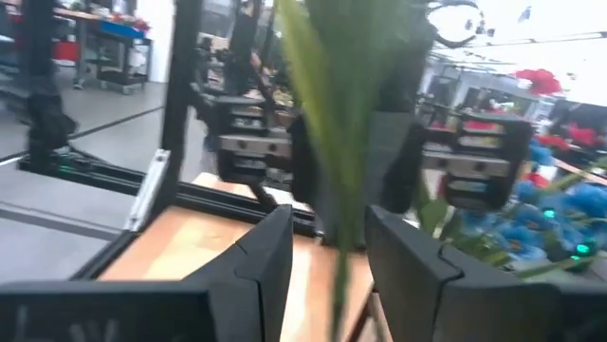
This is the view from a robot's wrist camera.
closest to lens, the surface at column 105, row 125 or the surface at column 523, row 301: the surface at column 523, row 301
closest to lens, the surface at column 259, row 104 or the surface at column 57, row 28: the surface at column 259, row 104
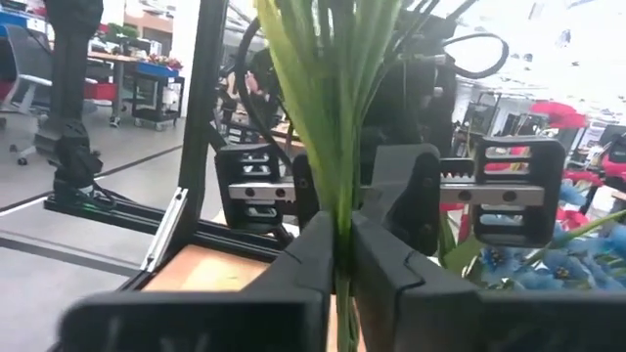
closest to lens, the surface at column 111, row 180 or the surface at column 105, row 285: the surface at column 105, row 285
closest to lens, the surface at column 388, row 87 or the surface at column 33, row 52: the surface at column 388, row 87
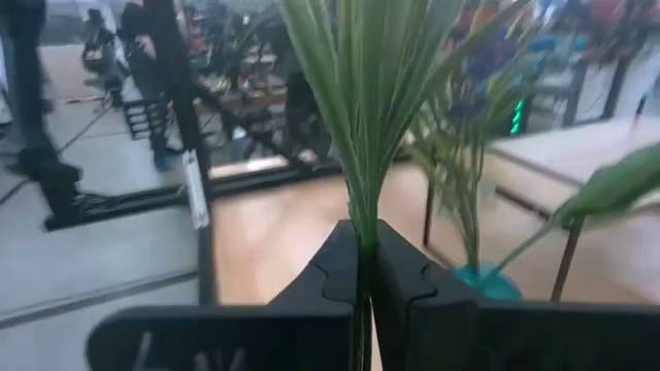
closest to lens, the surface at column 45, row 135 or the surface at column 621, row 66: the surface at column 45, row 135
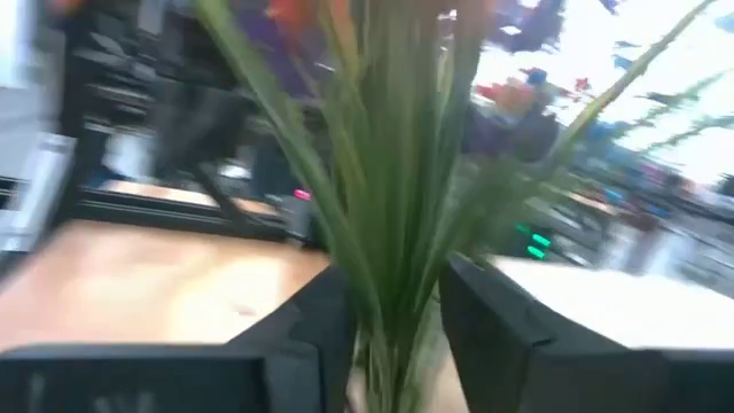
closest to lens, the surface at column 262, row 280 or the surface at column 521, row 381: the surface at column 521, row 381
